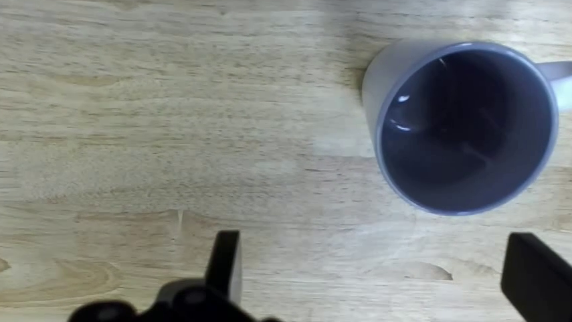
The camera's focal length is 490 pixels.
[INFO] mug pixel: column 465, row 128
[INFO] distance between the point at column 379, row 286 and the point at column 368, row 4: 22.3 cm.
